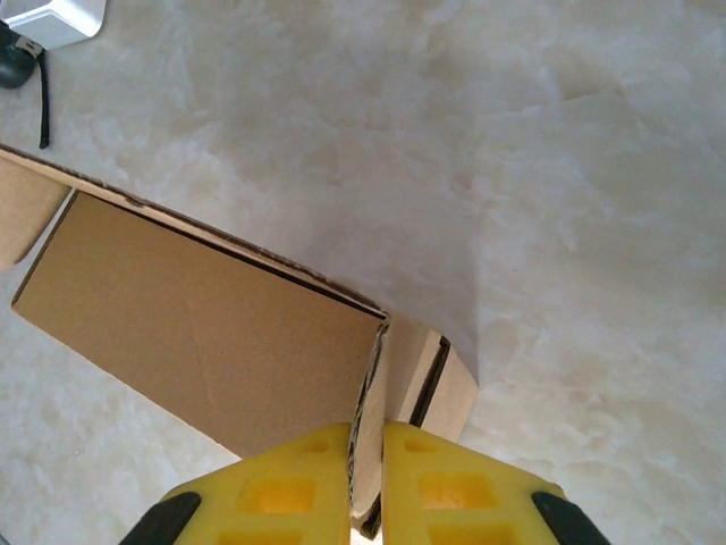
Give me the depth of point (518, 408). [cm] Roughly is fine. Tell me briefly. Looking through the camera, point (518, 408) is about 24 centimetres away.
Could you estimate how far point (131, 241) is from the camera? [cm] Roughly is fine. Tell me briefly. The distance between the lens and point (131, 241) is 14 centimetres.
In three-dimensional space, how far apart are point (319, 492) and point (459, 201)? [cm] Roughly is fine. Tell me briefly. The straight-line distance between point (319, 492) and point (459, 201) is 23 centimetres.
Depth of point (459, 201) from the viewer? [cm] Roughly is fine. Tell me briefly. From where the picture was taken, point (459, 201) is about 27 centimetres away.
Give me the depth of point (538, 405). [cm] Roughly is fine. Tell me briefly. The camera sees point (538, 405) at a depth of 24 centimetres.
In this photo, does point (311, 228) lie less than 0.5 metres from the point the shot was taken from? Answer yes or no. Yes.
